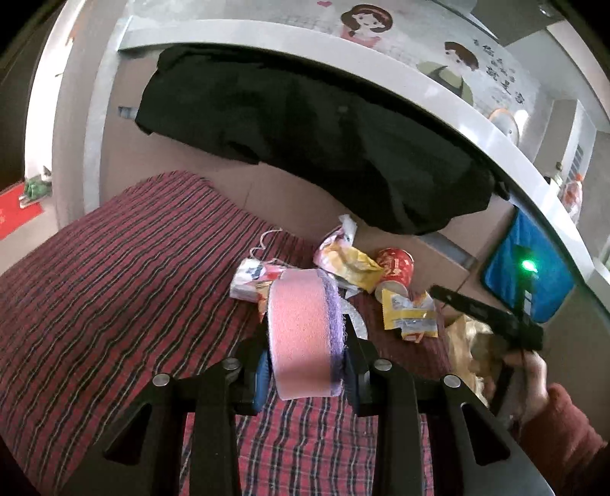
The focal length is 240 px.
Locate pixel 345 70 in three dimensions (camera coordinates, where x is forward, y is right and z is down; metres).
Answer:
(0.248, 0.055, -0.263)

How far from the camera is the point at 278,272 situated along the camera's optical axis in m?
0.259

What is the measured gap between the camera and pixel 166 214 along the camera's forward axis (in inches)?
11.66

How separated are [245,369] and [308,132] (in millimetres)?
316

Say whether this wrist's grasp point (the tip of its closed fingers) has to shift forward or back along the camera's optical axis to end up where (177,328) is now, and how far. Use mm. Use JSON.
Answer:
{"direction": "forward", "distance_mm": 53}

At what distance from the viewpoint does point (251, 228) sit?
14.52 inches

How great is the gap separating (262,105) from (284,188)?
5.69 inches

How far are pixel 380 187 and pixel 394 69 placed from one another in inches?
7.14

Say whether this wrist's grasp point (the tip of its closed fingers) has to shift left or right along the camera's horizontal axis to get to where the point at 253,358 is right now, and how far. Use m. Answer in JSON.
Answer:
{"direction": "left", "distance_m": 0.019}

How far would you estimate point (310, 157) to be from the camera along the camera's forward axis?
0.322 m

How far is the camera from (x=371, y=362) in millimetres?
79

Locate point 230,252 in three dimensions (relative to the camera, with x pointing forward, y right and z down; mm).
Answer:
(303, -101, -7)

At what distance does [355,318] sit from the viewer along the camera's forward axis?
0.895 ft

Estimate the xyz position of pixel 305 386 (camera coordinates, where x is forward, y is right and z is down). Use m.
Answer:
(0.091, 0.000, 0.055)

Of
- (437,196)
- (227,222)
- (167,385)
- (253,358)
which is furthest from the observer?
(227,222)

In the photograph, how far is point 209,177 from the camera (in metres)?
0.396

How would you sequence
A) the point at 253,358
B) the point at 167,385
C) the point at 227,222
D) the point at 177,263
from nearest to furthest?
the point at 167,385
the point at 253,358
the point at 177,263
the point at 227,222

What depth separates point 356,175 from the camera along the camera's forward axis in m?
0.305

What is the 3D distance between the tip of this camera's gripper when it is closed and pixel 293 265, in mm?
208

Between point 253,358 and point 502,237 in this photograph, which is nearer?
point 253,358

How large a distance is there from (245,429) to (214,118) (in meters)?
0.408

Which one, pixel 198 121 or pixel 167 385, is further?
pixel 198 121

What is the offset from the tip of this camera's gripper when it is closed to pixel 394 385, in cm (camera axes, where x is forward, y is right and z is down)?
(-6.7, 2.9, 0.6)

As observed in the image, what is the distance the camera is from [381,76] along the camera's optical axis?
0.791 feet

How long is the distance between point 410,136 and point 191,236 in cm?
33.6

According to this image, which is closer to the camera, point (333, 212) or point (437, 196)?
point (437, 196)

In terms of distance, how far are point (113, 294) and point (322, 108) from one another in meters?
0.346
